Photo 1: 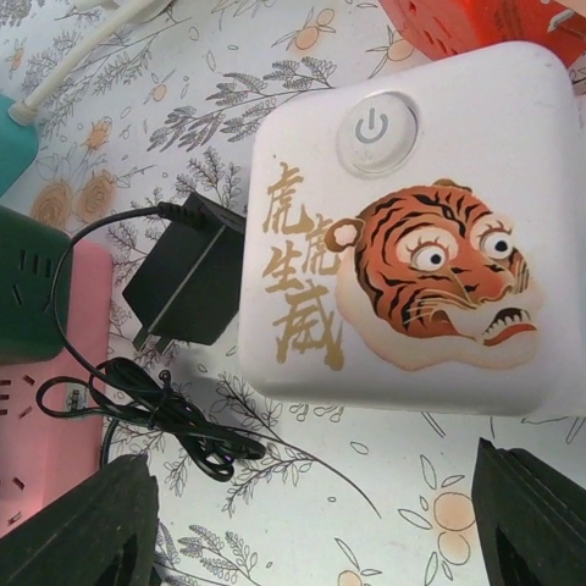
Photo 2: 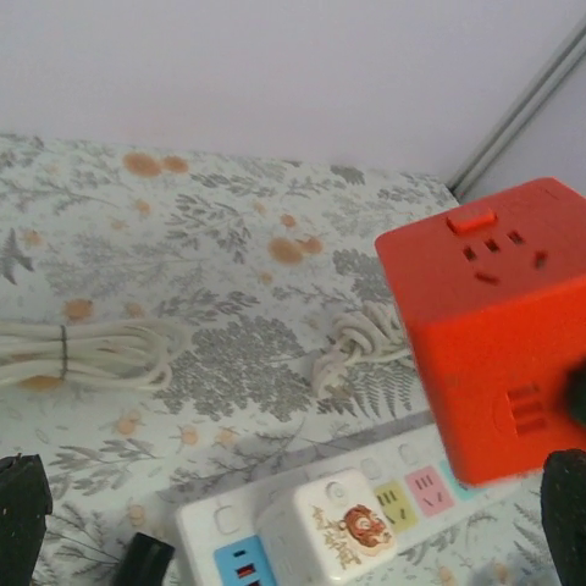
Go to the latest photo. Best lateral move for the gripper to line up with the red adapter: right.
